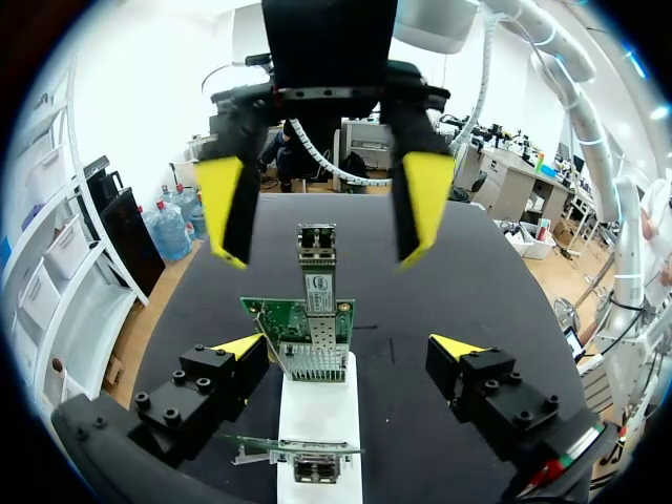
**Question:** distance from camera to point 459,102?
[A] 200 centimetres
[B] 363 centimetres
**Answer:** A

**Question:** How far away does point 502,202 sit from the point where this was shot?
[A] 100 centimetres
[B] 151 centimetres
**Answer:** B

**Question:** Tell me the distance between the camera and point 266,238.
[A] 187 centimetres
[B] 87 centimetres
[C] 40 centimetres
**Answer:** C

**Question:** What is the Euclidean distance between point 266,238 and point 457,272?
[A] 62 centimetres
[B] 35 centimetres
**Answer:** B

